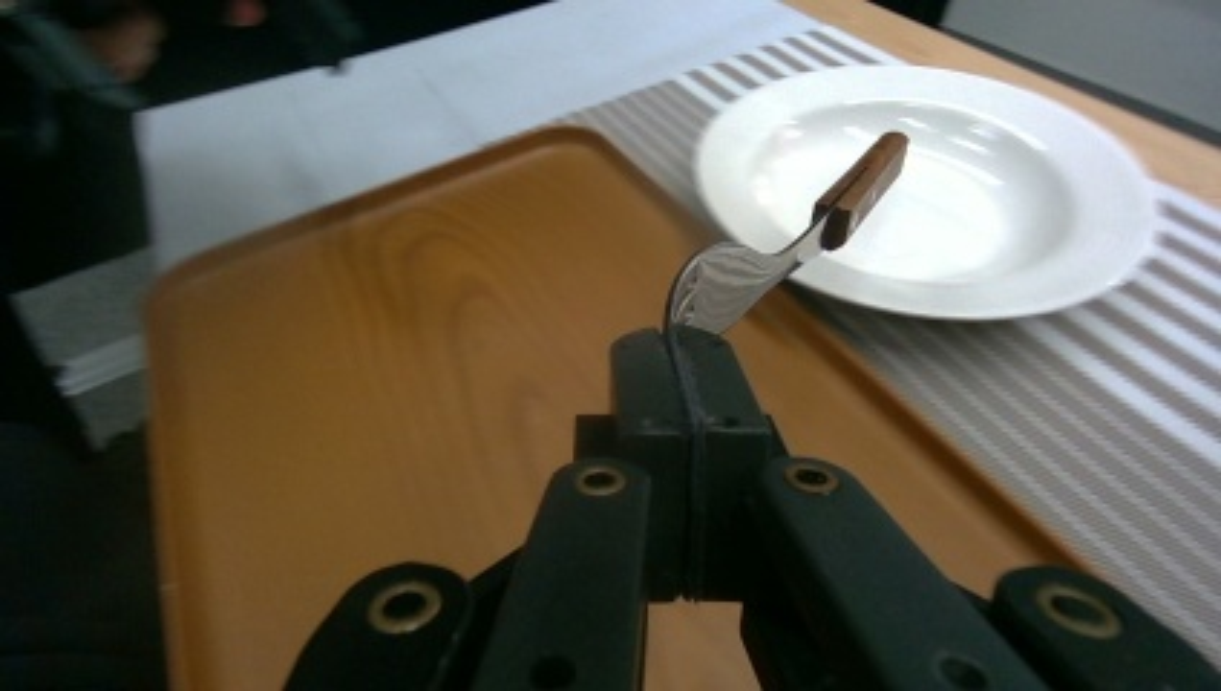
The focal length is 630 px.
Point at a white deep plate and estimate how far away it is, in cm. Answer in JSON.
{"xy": [1009, 217], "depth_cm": 31.1}
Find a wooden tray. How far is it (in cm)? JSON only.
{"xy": [401, 358], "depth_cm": 28.8}
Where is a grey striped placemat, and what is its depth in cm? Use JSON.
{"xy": [1064, 401], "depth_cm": 25.3}
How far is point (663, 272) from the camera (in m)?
0.315
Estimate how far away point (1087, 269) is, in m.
0.264
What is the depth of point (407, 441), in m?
0.259
